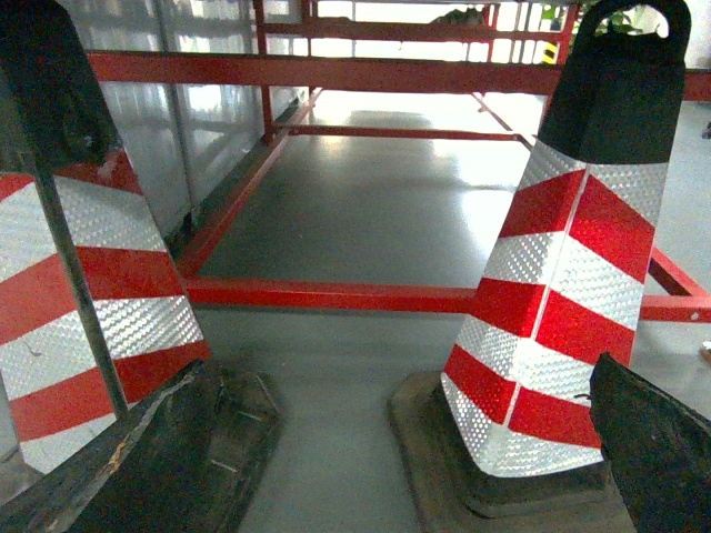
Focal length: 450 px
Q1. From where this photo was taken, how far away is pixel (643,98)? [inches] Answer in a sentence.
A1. The camera is separated from pixel (643,98) by 16.3 in.

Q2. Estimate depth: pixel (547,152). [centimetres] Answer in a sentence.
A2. The range from the camera to pixel (547,152) is 48.5 cm.

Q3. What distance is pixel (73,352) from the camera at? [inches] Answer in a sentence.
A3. The depth of pixel (73,352) is 18.0 in.

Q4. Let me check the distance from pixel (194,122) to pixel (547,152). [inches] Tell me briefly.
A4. Straight-line distance, pixel (194,122) to pixel (547,152): 42.5 in.

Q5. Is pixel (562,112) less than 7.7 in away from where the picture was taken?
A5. Nope

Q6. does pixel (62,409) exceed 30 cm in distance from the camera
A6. Yep

